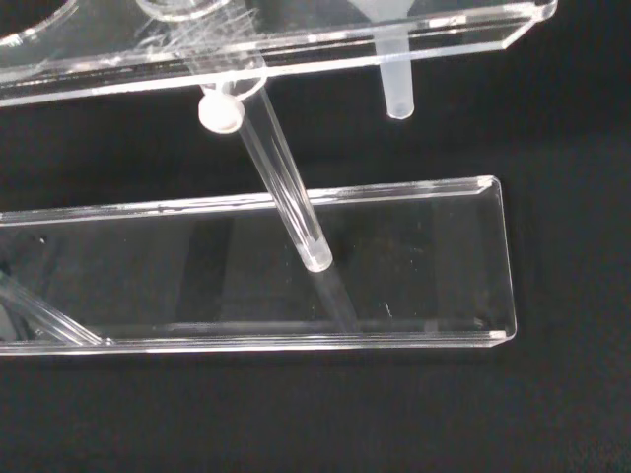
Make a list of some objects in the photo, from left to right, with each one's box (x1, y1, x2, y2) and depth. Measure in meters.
- clear acrylic rack: [0, 0, 556, 355], 0.335 m
- white plastic funnel: [349, 0, 414, 119], 0.211 m

